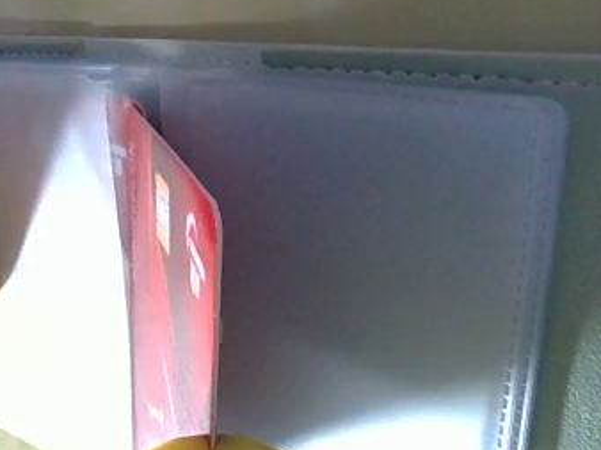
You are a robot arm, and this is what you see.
Comparing the point at x=27, y=214 and the point at x=379, y=433, the more distant object is the point at x=27, y=214.
Between the point at x=264, y=32 and the point at x=27, y=214, the distance is 0.08 metres.
The point at x=168, y=386 lies at roughly 0.12 metres from the camera.
